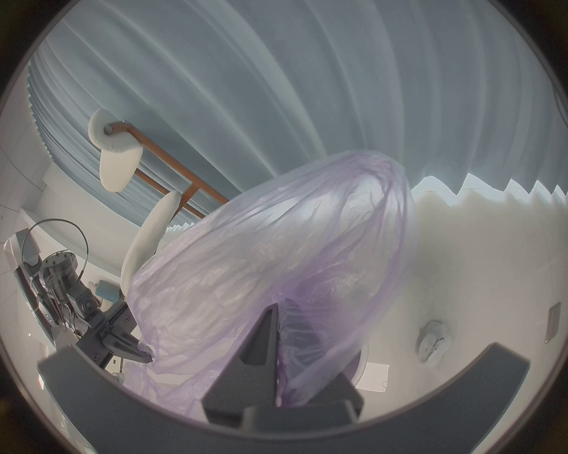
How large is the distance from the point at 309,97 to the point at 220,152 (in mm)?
356

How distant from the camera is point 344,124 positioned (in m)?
0.34

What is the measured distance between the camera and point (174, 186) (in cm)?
67.6

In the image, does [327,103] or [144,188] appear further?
[144,188]

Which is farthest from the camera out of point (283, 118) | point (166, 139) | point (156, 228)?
point (166, 139)

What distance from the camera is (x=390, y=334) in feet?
0.97

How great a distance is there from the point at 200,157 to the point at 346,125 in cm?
50.0

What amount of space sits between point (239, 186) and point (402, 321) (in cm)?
71.0

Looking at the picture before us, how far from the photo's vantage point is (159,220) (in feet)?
1.15

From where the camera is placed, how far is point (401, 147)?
0.935ft

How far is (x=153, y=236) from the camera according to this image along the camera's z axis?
325 millimetres

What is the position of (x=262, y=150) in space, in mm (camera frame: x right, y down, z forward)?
(-59, -226, 413)

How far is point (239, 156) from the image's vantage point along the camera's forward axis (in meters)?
0.53

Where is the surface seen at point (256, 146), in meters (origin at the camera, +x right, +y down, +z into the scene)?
(-0.077, -0.231, 0.397)

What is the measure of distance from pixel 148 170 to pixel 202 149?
420 millimetres

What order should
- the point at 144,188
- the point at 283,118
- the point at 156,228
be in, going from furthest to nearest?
the point at 144,188 > the point at 283,118 > the point at 156,228

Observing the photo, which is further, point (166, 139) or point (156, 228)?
point (166, 139)

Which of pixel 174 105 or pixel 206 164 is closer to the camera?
pixel 174 105

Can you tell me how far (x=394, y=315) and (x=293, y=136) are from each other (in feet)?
1.95

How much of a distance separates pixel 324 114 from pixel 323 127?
31 millimetres

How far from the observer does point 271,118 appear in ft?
1.22

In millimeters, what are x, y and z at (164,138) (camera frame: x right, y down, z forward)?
(-476, -357, 456)

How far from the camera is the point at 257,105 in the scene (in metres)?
0.33
